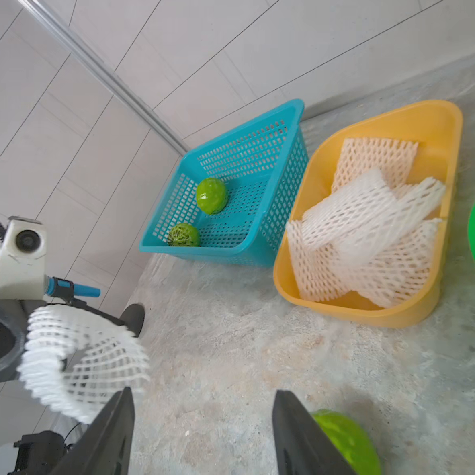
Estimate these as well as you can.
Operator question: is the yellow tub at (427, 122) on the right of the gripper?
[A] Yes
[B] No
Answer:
A
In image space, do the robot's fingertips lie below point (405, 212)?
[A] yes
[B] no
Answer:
A
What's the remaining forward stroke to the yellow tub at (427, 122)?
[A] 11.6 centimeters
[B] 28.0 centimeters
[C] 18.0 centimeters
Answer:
B
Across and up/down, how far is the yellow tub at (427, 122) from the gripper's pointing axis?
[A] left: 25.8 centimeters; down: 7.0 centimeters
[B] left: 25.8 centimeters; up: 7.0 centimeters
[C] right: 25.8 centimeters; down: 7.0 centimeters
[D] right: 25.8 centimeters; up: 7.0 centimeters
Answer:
D
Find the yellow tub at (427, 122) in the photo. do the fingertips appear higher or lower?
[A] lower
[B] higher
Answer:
A
